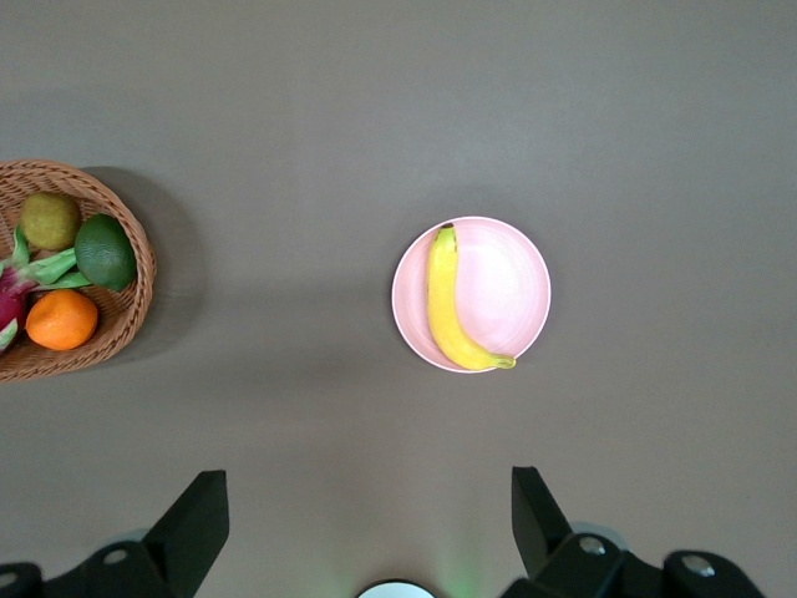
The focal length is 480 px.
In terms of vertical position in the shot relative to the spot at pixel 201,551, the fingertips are further up.
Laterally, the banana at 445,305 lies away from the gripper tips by 7 cm to the right.
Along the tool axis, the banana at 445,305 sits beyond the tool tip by 43 cm.
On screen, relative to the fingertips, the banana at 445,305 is higher.
